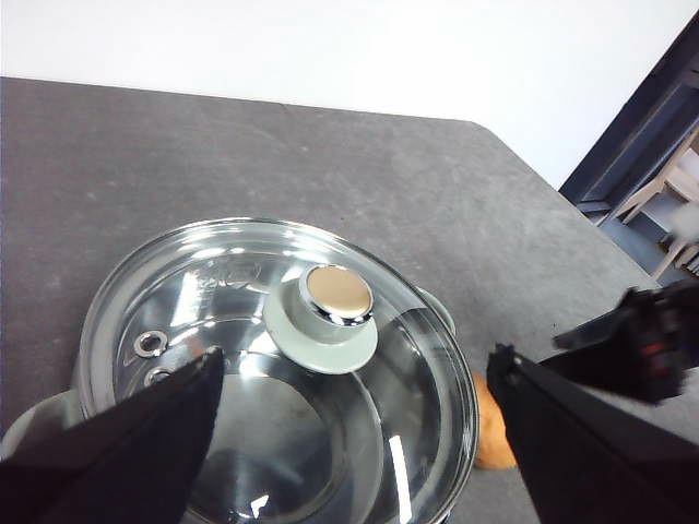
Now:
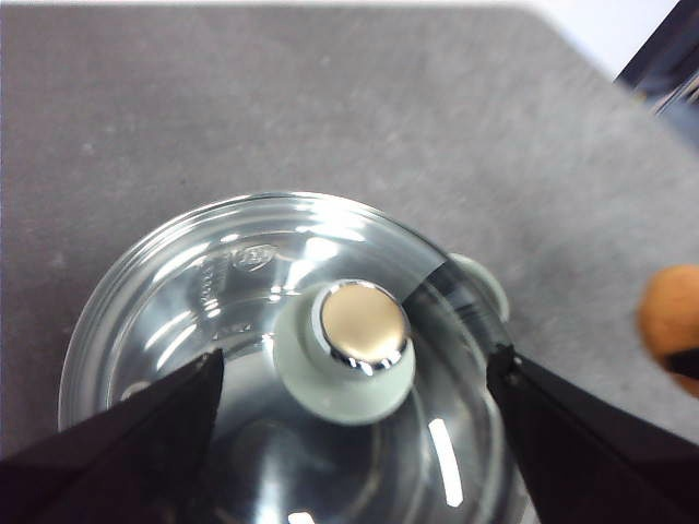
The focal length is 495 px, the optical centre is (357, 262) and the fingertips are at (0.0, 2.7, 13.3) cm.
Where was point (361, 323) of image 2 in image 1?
[338, 292]
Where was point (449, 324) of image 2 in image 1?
[399, 335]
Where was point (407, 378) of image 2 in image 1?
[371, 343]
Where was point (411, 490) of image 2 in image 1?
[369, 489]
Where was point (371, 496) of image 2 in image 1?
[333, 496]
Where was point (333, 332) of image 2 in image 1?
[317, 295]
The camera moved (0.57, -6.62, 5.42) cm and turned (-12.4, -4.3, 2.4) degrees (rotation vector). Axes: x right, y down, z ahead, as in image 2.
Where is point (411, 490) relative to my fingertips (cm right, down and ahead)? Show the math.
Same point in image 1: (369, 489)
Lens distortion: small
With the camera's turn undone = (369, 489) rotated by (12.4, 4.3, -2.4) degrees = (411, 369)
Shift in y = 369 - 490 = -121 px
Pixels from centre = 369 - 262 = 107 px
Depth = (focal length * move down - pixels from centre * move ahead) / shift = (495 * (-6.62) - 107 * 5.42) / (-121) = (-3276.9 - 579.94) / (-121) = -3856.84 / (-121) = 31.9 cm
Right of the camera = (x - centre x) * depth / focal length = (411 - 357) * 31.9 / 495 = 3.5 cm
Down from the camera = (y - centre y) * depth / focal length = (490 - 262) * 31.9 / 495 = 14.7 cm
Offset = (right, down, depth) - fingertips = (3.5, 14.7, 31.9) - (0.0, 2.7, 13.3) = (3.5, 12.0, 18.6) cm
Between the fingers? no
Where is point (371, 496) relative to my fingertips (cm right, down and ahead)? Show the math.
Same point in image 1: (333, 496)
Lens distortion: small
With the camera's turn undone = (333, 496) rotated by (12.4, 4.3, -2.4) degrees = (378, 375)
Shift in y = 375 - 496 = -121 px
Pixels from centre = 375 - 262 = 113 px
Depth = (focal length * move down - pixels from centre * move ahead) / shift = (495 * (-6.62) - 113 * 5.42) / (-121) = (-3276.9 - 612.46) / (-121) = -3889.36 / (-121) = 32.1 cm
Right of the camera = (x - centre x) * depth / focal length = (371 - 357) * 32.1 / 495 = 0.9 cm
Down from the camera = (y - centre y) * depth / focal length = (496 - 262) * 32.1 / 495 = 15.2 cm
Offset = (right, down, depth) - fingertips = (0.9, 15.2, 32.1) - (0.0, 2.7, 13.3) = (0.9, 12.5, 18.8) cm
Between the fingers? no
